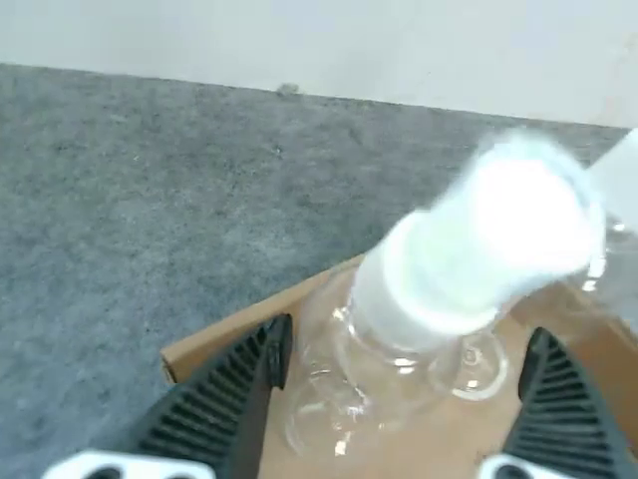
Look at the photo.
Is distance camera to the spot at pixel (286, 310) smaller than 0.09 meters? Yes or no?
no
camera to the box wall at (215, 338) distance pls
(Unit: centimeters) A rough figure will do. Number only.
15
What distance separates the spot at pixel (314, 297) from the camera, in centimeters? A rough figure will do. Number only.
16
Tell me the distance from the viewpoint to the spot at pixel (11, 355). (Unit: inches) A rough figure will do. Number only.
7
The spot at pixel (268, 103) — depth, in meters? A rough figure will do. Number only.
0.28
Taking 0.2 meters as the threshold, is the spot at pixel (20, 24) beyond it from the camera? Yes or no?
yes
